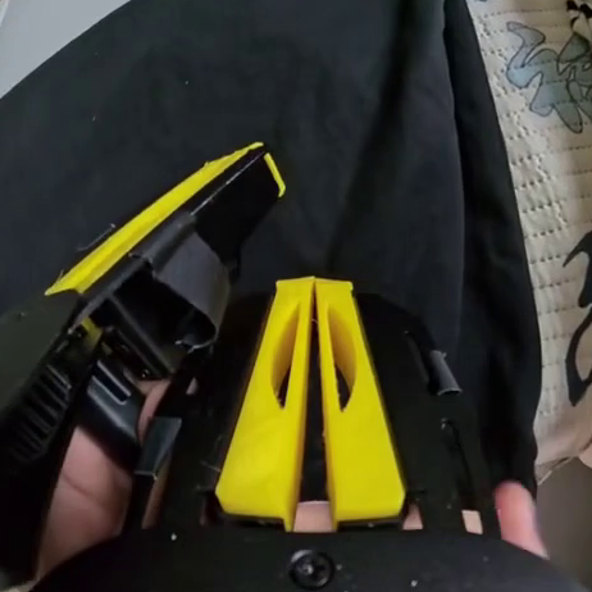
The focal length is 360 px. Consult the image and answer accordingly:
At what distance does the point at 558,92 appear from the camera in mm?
154

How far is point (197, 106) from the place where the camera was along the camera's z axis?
7.87 inches

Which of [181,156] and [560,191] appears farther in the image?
[181,156]

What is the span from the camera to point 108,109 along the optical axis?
0.223m

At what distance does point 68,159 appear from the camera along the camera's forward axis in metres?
0.239

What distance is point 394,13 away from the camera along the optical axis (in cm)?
16.2

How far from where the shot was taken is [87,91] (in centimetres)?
23.1

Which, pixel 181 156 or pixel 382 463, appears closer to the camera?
pixel 382 463

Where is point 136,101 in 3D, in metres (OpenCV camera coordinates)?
(-0.111, -0.132, 0.214)

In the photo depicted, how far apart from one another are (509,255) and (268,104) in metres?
0.154

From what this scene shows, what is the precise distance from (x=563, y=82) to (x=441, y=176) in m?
0.107

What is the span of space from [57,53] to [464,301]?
1.285ft

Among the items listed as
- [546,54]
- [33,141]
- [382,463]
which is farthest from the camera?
[33,141]

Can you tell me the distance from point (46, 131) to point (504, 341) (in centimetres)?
36.7

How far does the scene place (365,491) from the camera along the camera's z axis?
6.0 cm

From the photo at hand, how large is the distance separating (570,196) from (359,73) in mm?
134

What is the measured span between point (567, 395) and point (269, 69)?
0.818 feet

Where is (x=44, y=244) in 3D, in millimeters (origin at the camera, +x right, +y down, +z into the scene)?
(-203, -41, 250)

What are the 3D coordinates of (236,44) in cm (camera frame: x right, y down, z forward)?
(-3.8, -15.2, 18.8)

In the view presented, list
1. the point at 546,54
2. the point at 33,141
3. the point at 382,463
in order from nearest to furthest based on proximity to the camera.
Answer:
the point at 382,463, the point at 546,54, the point at 33,141

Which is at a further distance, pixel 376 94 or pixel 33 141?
pixel 33 141

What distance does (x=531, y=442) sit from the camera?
5.94 inches

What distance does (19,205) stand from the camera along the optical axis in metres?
0.262
